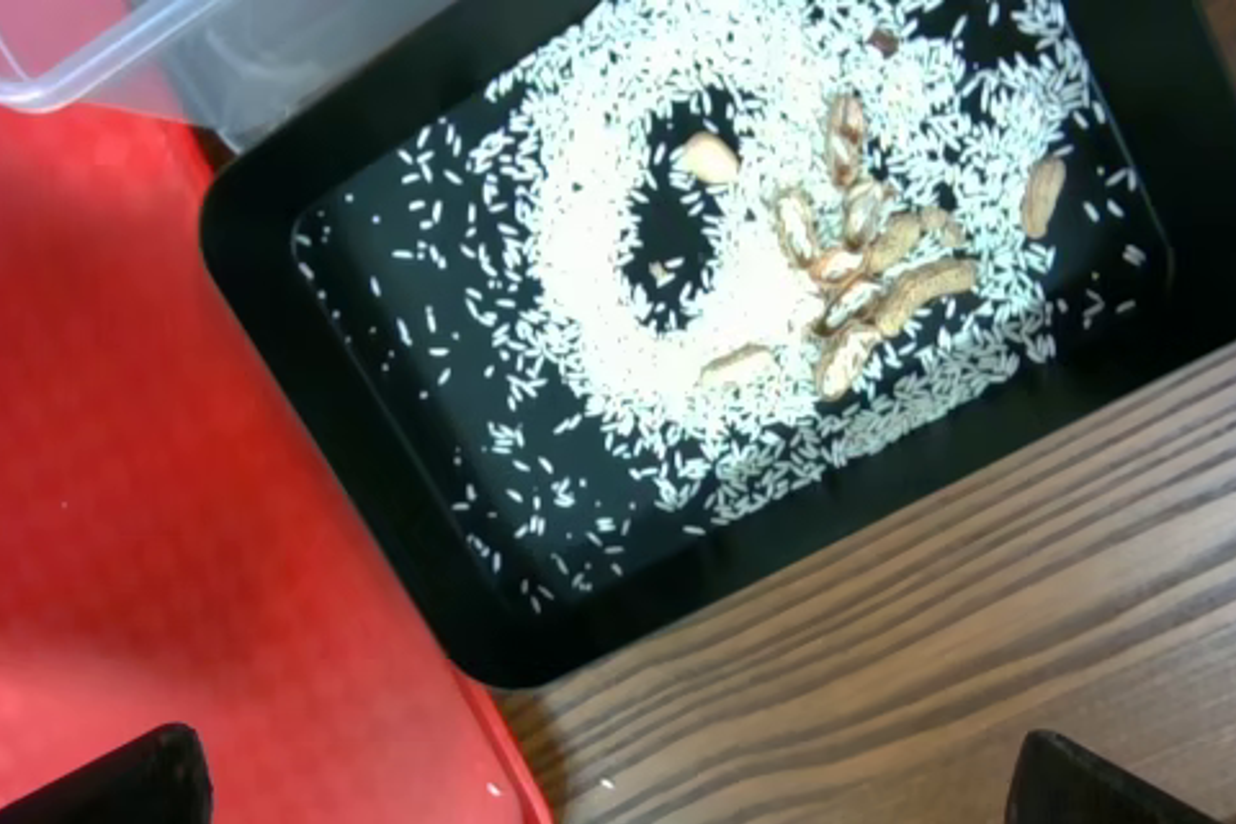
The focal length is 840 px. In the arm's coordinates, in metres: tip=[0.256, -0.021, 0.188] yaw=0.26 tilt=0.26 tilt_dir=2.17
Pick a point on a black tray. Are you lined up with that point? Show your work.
Black tray: pixel (1219, 227)
Spot straight below the gripper: (660, 459)
Error right in the image ≈ 0.160 m
Error up in the image ≈ 0.075 m
Image right, in the arm's axes = (cos(yaw), sin(yaw)) = (cos(0.26), sin(0.26)) = (0.966, 0.257)
Image up, in the arm's axes = (-sin(yaw), cos(yaw)) = (-0.257, 0.966)
Move = error right × image right + error up × image up = 0.160 × (0.966, 0.257) + 0.075 × (-0.257, 0.966) = (0.135, 0.114) m
Target = tip + move = (0.256, -0.021) + (0.135, 0.114) = (0.391, 0.093) m
Distance to move = √(0.135² + 0.114²) = 0.177 m
Lined up (within 0.02 m)? 0.177 ≥ 0.02, so no
